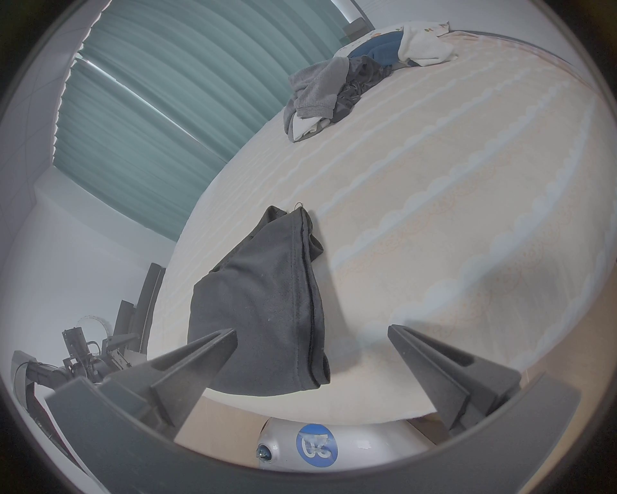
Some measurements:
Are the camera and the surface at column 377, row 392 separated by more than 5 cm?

yes

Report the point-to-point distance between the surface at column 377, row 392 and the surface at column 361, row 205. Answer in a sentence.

The actual distance between the surface at column 377, row 392 and the surface at column 361, row 205 is close to 17.0 cm.

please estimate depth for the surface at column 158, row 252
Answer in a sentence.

The scene depth at the surface at column 158, row 252 is 190.8 cm.

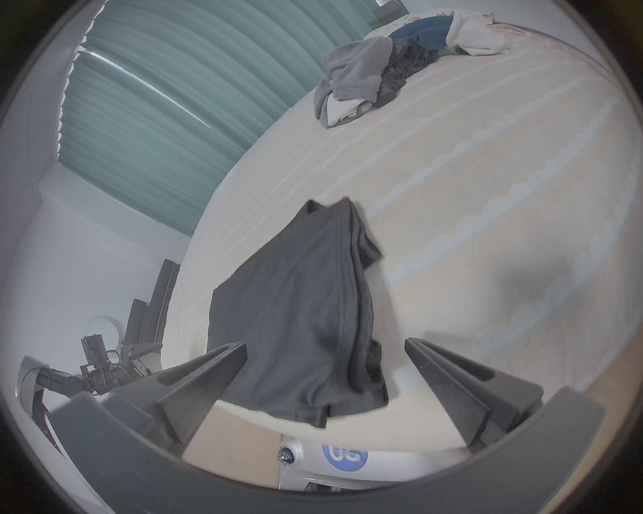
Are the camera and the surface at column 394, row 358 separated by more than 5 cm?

yes

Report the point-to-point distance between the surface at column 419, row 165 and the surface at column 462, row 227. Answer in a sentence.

The actual distance between the surface at column 419, row 165 and the surface at column 462, row 227 is close to 8.7 cm.

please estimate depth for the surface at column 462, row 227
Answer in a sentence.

The scene depth at the surface at column 462, row 227 is 11.1 cm.

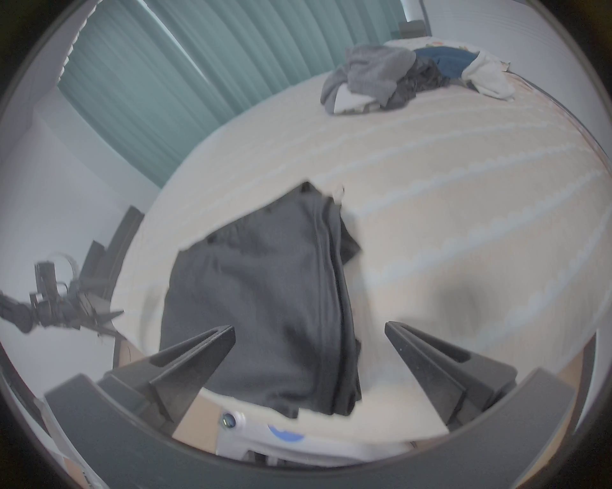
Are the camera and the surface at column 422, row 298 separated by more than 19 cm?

no

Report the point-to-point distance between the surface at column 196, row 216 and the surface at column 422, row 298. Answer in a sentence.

The actual distance between the surface at column 196, row 216 and the surface at column 422, row 298 is close to 44.4 cm.

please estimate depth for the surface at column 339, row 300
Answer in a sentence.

The scene depth at the surface at column 339, row 300 is 12.3 cm.

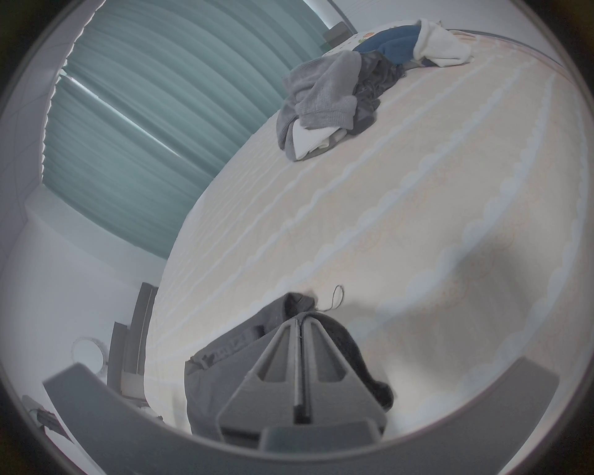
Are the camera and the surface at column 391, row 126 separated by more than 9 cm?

yes

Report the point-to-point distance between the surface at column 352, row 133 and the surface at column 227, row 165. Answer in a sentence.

The actual distance between the surface at column 352, row 133 and the surface at column 227, row 165 is close to 102.3 cm.

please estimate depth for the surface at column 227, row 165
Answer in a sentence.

The scene depth at the surface at column 227, row 165 is 100.3 cm.

